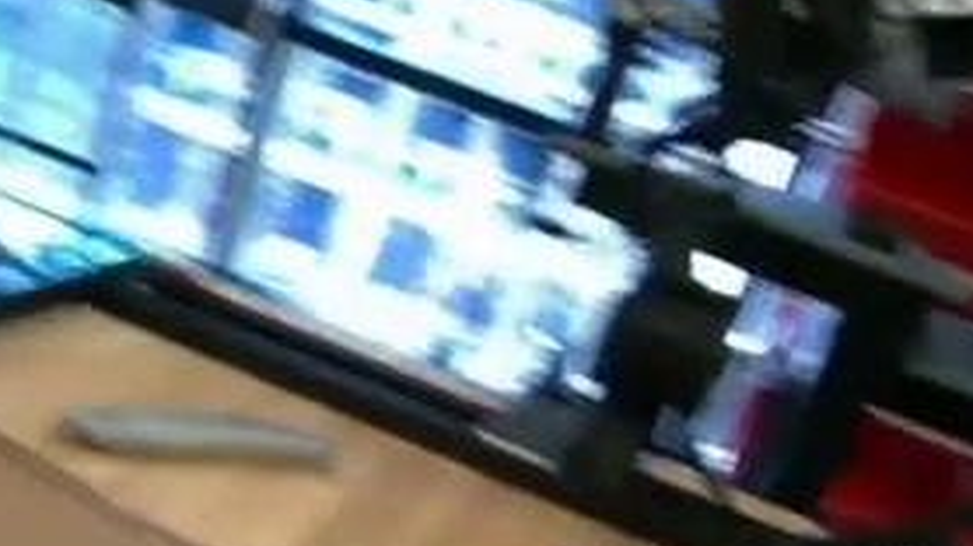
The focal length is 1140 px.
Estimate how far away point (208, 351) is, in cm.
75.5
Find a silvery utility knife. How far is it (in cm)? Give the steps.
Location: (127, 432)
Edge pixels: (64, 426), (329, 442)
Span in pixels = √((329 - 64)² + (442 - 426)²) = 265 px
Actual span ≈ 15.1 cm
Distance from the camera = focal length · actual span / span in pixels = 1140 · 15.1 / 265 = 65.0 cm
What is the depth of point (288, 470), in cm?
63.6
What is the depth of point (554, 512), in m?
0.719
